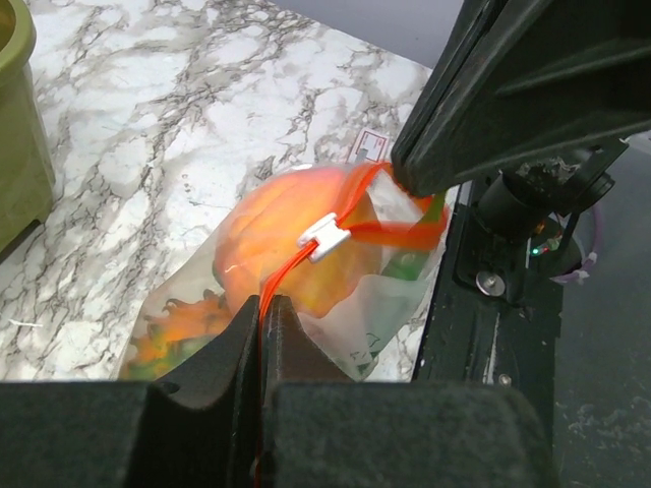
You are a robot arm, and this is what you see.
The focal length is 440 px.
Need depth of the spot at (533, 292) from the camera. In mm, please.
Estimated at 465 mm.
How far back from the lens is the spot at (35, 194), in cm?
About 33.2 cm from the camera.
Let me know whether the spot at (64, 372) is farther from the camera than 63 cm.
nope
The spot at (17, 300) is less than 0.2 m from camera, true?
nope
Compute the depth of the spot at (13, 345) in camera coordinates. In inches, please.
Around 12.2 in.
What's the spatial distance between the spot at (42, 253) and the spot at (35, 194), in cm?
Roughly 5.4 cm in a straight line.
